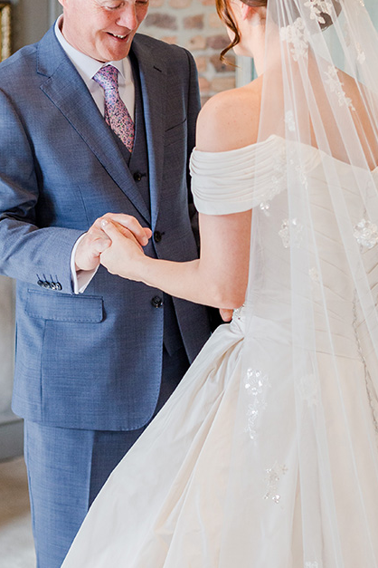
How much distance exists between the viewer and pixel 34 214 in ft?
7.71

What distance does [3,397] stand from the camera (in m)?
4.73

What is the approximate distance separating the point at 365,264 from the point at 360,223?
70 millimetres

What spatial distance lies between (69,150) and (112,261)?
36 centimetres

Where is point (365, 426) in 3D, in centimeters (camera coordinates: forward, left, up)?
(184, -30, -24)

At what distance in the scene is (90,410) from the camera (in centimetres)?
231

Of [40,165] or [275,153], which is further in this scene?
[40,165]

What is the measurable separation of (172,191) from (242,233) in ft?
1.94

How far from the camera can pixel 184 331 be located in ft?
7.82

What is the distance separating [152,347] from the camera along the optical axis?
7.67 ft

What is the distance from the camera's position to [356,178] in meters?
1.82

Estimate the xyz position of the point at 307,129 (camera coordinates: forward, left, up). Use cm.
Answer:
(182, -20, 25)

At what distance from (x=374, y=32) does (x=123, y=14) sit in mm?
558

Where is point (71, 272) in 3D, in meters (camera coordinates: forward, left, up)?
(2.15, 0.23, 0.02)

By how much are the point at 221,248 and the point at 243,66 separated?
2.06 m

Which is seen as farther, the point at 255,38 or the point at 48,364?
the point at 48,364

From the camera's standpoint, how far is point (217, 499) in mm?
1855

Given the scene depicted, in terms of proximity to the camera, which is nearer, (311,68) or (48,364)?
(311,68)

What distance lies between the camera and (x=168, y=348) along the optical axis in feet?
7.79

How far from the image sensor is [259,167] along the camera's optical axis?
181cm

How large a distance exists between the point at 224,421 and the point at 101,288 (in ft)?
1.67
